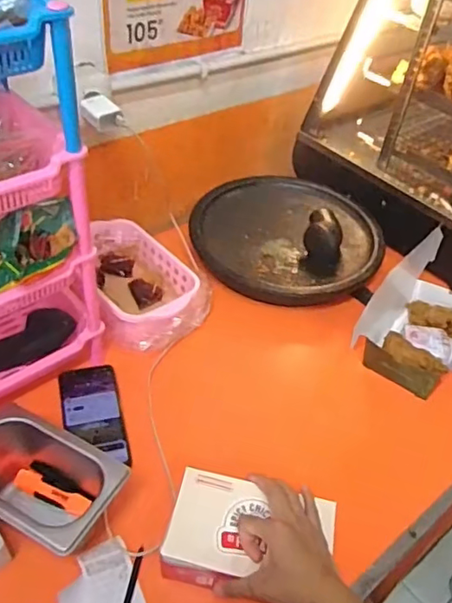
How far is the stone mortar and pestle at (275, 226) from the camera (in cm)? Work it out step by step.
Edges: (188, 225), (383, 258)
Physical span parallel to the image plane ~ 36.3 cm
Span in the image = sqrt((383 - 188)**2 + (258 - 225)**2) = 198 px
Focal length ~ 550 px
Depth = focal length * physical span / span in the image = 550 * 36.3 / 198 = 100.8 cm
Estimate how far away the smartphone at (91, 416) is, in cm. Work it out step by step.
Edges: (108, 365), (128, 466)
Physical span parallel to the image plane ~ 14.1 cm
Span in the image = sqrt((128 - 108)**2 + (466 - 365)**2) = 103 px
Depth = focal length * physical span / span in the image = 550 * 14.1 / 103 = 75.3 cm
